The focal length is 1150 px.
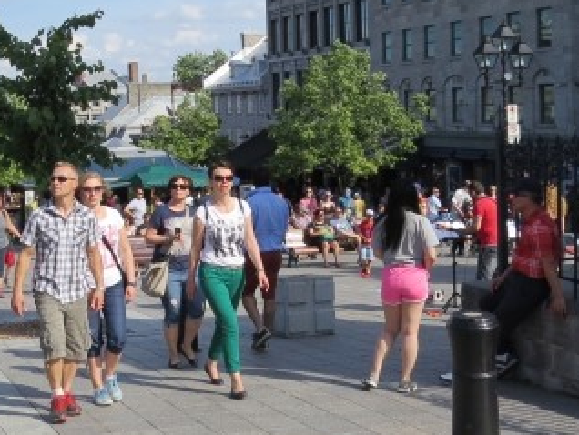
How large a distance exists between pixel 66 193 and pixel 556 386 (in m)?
3.71

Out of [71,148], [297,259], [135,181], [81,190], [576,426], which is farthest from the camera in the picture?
[135,181]

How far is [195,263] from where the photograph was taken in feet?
28.7

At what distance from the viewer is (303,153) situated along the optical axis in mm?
39492

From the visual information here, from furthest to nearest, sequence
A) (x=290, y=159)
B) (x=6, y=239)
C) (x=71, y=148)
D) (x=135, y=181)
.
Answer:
1. (x=290, y=159)
2. (x=135, y=181)
3. (x=6, y=239)
4. (x=71, y=148)

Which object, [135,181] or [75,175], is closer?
[75,175]

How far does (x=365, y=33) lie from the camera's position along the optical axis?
50.8 m

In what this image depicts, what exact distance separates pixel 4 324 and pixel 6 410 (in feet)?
16.9

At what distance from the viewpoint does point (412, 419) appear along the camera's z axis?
25.2 feet

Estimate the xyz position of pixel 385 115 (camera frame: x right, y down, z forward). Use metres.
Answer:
(3.39, -3.64, 40.93)

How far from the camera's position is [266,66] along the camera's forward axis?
204 feet

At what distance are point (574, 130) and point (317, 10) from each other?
22008 mm

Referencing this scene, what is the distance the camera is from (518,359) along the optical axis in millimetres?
8725

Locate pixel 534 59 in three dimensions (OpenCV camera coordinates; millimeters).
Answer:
(8309, -5401, 39207)

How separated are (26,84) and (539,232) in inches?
305

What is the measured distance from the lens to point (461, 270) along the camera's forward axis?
20.1m

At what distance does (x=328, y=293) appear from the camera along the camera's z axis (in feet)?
38.1

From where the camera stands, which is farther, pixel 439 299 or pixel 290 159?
pixel 290 159

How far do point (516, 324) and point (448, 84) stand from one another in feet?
119

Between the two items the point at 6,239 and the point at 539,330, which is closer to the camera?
the point at 539,330

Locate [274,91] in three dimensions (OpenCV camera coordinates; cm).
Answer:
(-84, -679, 6178)

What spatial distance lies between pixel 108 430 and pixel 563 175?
3649 millimetres

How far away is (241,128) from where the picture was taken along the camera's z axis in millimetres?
67736
